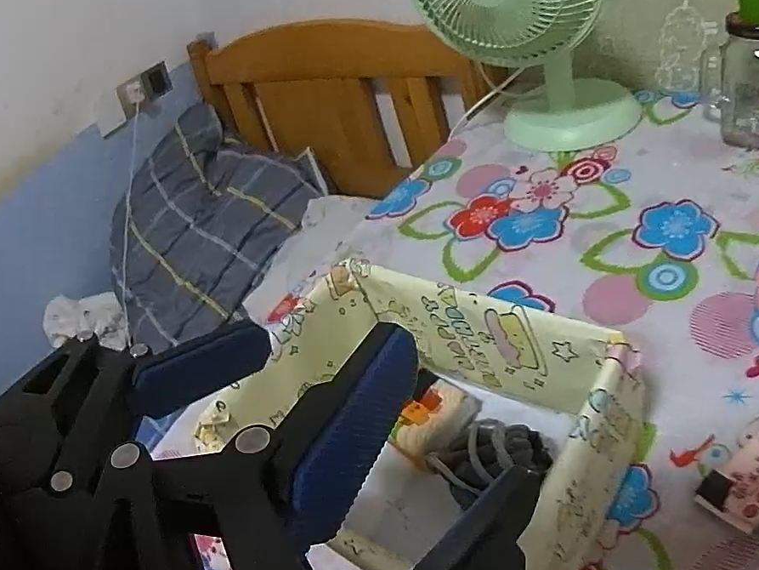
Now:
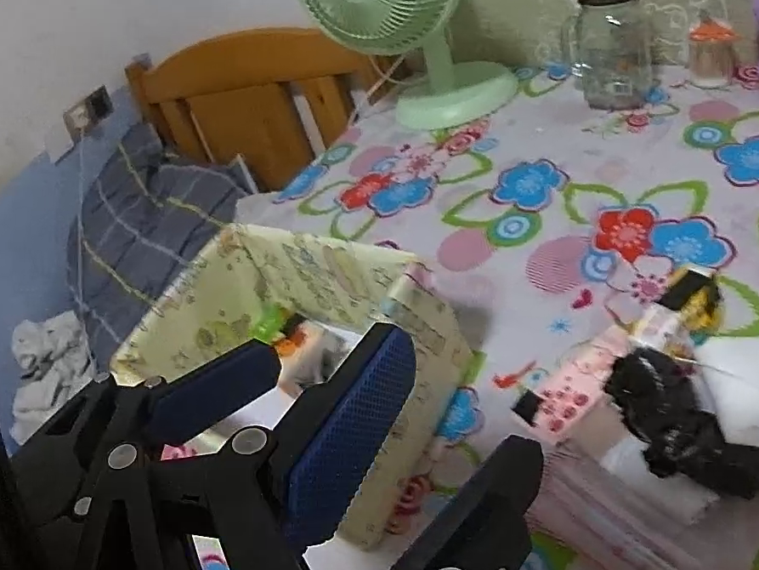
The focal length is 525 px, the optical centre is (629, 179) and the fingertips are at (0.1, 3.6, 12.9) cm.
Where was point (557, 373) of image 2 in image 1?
[740, 451]
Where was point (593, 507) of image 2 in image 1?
out of view
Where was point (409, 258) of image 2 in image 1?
[609, 336]
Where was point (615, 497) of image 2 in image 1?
out of view
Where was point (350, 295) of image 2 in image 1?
[508, 362]
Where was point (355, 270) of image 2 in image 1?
[527, 339]
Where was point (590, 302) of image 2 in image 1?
out of view
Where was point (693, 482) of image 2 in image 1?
out of view
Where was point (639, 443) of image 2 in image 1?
out of view
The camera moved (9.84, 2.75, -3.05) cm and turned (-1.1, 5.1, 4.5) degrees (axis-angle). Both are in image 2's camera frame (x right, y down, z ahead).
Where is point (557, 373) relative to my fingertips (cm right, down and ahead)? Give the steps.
Match in image 1: (740, 451)
Lens distortion: too large to triangulate
Estimated depth ≈ 30.4 cm
Right of the camera ≈ -4.4 cm
Down from the camera ≈ 11.9 cm
From the fingertips = (right, down, depth) - fingertips = (-4.4, 11.9, 30.4) - (0.1, 3.6, 12.9) = (-4.5, 8.3, 17.5) cm
Between the fingers? no
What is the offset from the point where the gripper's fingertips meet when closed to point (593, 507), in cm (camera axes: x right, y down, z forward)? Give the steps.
Match in image 1: out of view, so can't triangulate
Estimated depth ≈ 23.3 cm
Right of the camera ≈ -1.8 cm
Down from the camera ≈ 17.0 cm
From the fingertips = (right, down, depth) - fingertips = (-1.8, 17.0, 23.3) - (0.1, 3.6, 12.9) = (-1.9, 13.4, 10.4) cm
Between the fingers? no
